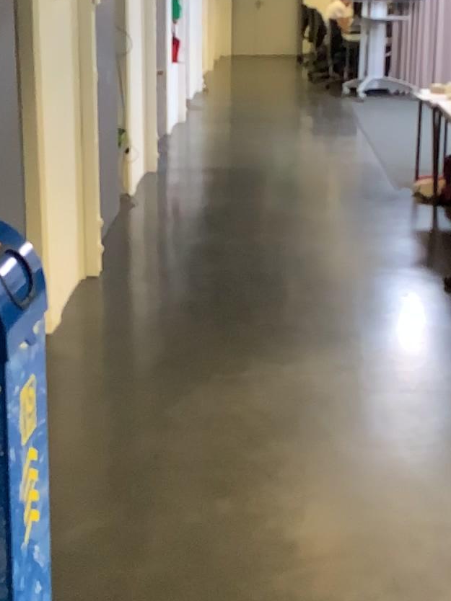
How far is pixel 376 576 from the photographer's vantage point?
3.16 meters

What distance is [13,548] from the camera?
2.45 meters

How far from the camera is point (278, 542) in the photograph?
3332 millimetres

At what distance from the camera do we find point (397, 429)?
13.5 feet

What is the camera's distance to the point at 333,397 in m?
4.43
